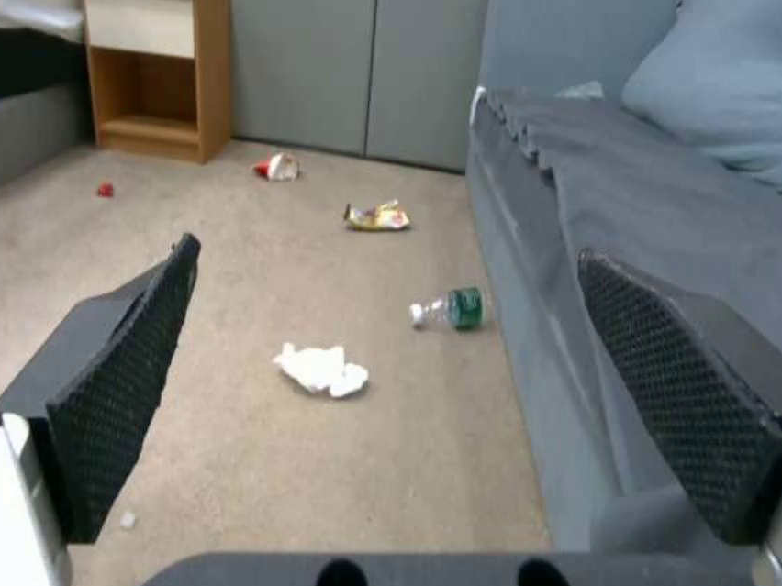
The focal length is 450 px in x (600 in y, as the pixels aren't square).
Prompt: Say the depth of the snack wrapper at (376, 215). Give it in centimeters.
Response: 126.6 cm

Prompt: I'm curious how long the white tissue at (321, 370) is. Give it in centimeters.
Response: 14.8 cm

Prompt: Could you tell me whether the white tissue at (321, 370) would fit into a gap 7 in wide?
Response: yes

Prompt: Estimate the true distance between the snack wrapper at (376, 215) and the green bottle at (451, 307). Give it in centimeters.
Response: 43.3 cm

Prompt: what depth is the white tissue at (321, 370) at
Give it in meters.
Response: 0.747 m

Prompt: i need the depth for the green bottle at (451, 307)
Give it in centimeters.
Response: 89.1 cm

